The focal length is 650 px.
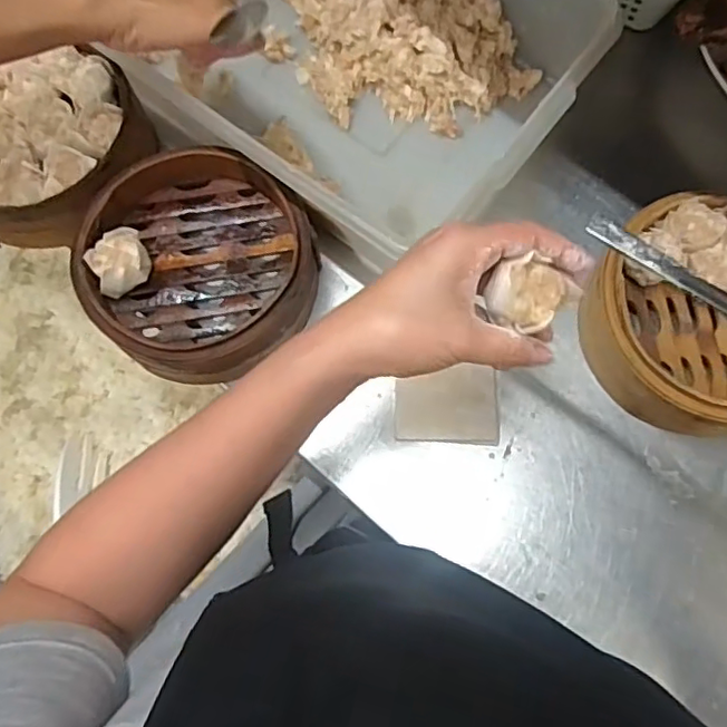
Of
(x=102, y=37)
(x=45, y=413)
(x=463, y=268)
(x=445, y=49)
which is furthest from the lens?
(x=45, y=413)

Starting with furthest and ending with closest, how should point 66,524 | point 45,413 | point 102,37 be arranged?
point 45,413 > point 102,37 > point 66,524

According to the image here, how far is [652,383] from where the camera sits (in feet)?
1.382

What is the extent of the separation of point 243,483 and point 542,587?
0.234m

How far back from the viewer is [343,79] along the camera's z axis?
1.754 ft

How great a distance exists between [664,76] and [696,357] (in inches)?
11.74

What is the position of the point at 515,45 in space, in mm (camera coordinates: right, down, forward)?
(131, -275, 533)

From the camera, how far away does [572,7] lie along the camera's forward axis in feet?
1.617

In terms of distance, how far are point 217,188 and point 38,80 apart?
0.160m

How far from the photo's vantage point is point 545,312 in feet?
1.045

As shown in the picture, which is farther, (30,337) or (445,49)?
(30,337)

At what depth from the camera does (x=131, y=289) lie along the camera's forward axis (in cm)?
46.8

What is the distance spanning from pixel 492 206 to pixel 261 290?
0.675ft

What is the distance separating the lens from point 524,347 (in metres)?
0.317

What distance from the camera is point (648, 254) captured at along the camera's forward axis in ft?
0.830

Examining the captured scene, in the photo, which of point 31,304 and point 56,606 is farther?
point 31,304

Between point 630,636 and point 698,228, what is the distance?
280 mm

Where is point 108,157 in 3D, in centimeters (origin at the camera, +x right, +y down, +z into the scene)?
(-18.7, -15.4, 47.4)

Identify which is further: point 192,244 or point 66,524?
point 192,244

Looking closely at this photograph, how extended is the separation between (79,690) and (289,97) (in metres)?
0.468

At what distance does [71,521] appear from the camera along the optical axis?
0.334 m

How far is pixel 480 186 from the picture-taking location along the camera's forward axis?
0.425m

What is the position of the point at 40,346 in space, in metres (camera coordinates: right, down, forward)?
(-0.360, -0.023, 0.737)
